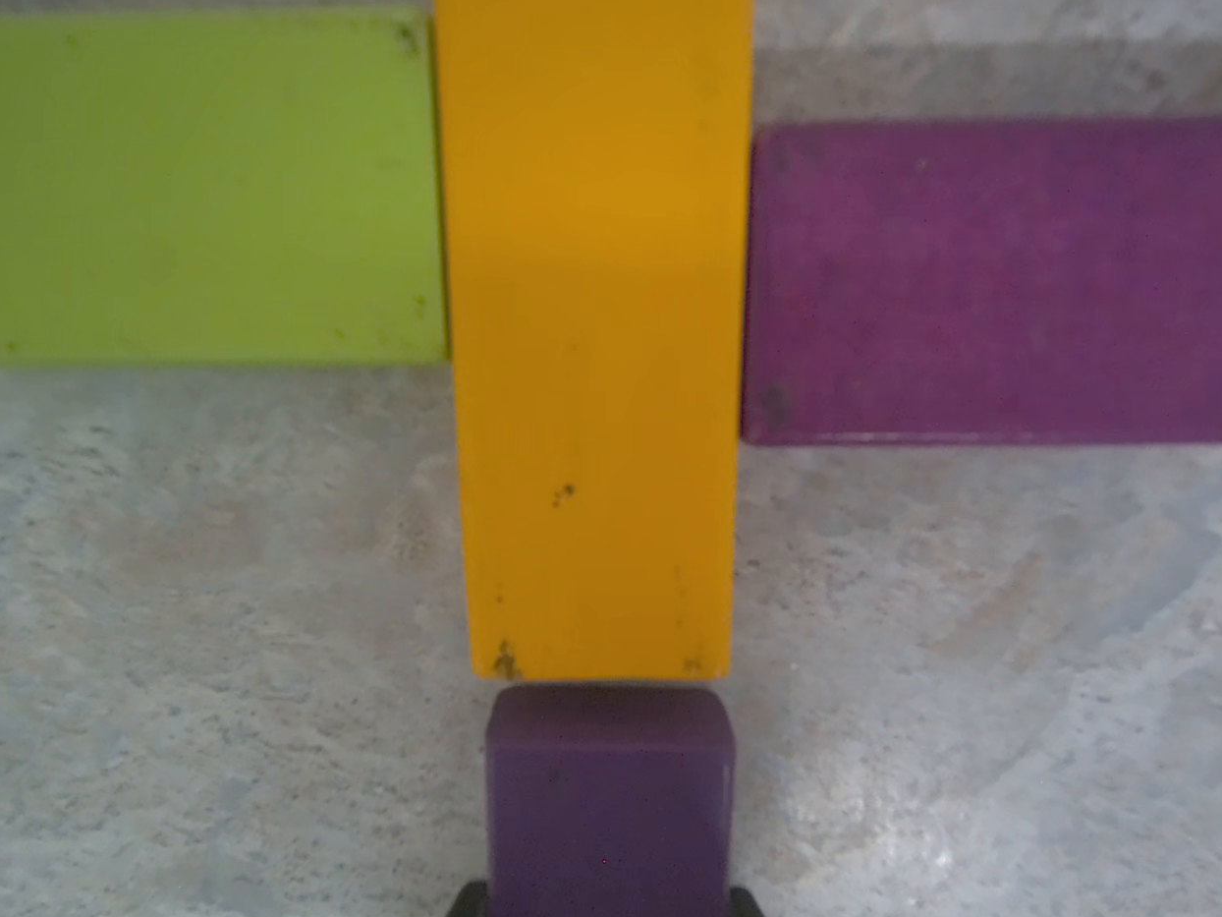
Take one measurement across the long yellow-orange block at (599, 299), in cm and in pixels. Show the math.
True size ~ 2.8 cm
Endpoints: (449, 299), (742, 299)
Size in pixels = 742 - 449 = 293 px
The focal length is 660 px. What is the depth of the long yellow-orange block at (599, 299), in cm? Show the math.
Depth = focal length * true size / size in pixels = 660 * 2.8 / 293 = 6.3 cm
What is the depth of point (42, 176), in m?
0.063
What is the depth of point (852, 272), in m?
0.064
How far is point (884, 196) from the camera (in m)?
0.062
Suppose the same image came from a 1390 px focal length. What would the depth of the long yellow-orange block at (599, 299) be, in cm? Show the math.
Depth = focal length * true size / size in pixels = 1390 * 2.8 / 293 = 13.3 cm
